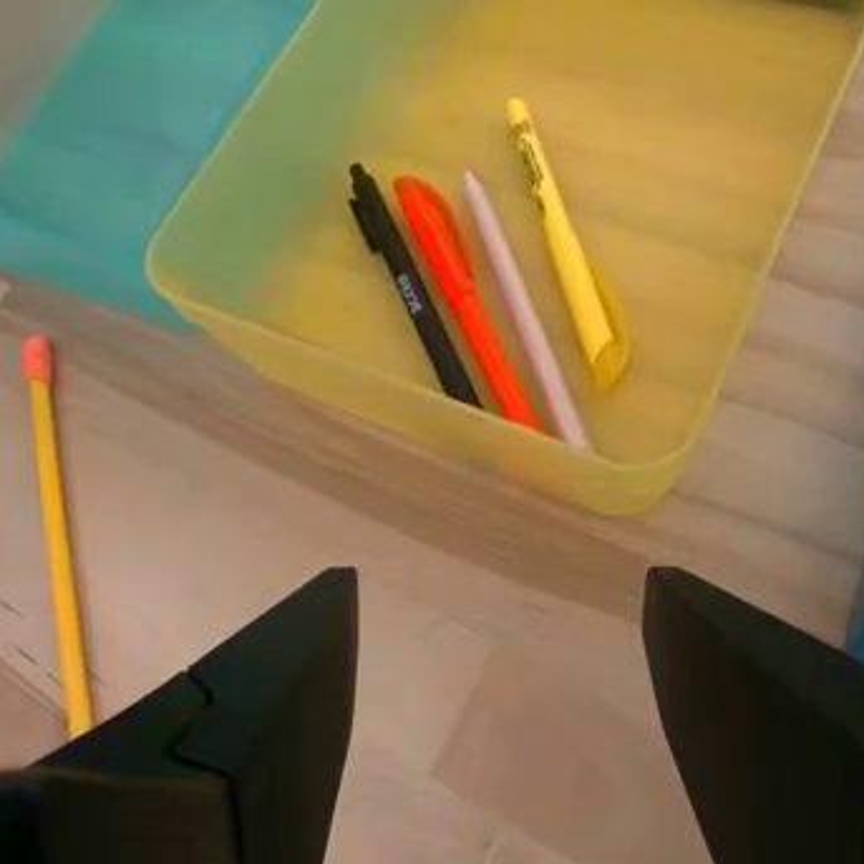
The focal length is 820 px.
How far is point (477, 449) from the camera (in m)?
0.266
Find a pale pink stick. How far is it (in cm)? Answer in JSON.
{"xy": [520, 316], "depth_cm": 30.4}
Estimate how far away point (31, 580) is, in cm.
31.0
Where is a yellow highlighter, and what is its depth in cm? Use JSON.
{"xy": [590, 298], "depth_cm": 29.8}
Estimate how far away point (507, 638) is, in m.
0.268
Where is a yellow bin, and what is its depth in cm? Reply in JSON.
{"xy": [681, 89], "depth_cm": 33.9}
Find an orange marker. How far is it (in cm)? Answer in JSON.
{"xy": [429, 215], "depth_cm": 32.6}
